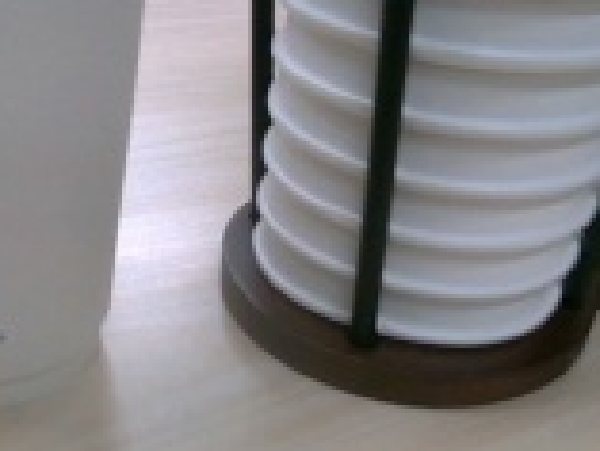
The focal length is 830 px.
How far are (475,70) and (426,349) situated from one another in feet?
0.23

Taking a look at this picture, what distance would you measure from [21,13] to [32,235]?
47 mm

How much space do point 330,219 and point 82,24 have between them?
3.03 inches

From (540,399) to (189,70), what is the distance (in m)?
0.25

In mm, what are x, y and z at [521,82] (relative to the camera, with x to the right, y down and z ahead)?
(44, -29, 178)

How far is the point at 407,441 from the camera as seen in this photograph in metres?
0.20

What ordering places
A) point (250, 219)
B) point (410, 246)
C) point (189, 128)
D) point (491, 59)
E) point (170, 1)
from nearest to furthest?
point (491, 59) < point (410, 246) < point (250, 219) < point (189, 128) < point (170, 1)

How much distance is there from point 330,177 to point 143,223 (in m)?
0.09

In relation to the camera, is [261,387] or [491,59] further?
[261,387]

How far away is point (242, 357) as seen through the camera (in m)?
0.22

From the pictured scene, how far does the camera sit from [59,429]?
0.601 feet

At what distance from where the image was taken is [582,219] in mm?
212

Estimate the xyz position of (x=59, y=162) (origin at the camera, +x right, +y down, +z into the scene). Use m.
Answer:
(-0.048, -0.012, 0.162)

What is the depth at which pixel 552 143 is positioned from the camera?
0.19 meters

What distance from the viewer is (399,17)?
0.17 meters

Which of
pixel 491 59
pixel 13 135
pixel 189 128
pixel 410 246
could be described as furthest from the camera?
pixel 189 128

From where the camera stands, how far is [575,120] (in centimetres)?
18.7

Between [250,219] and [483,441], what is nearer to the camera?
[483,441]

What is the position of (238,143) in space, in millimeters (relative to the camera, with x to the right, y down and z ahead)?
(-25, -32, 336)

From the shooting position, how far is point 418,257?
0.20m

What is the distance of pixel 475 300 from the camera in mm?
204

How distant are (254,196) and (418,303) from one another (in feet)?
0.23

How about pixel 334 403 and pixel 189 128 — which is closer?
pixel 334 403
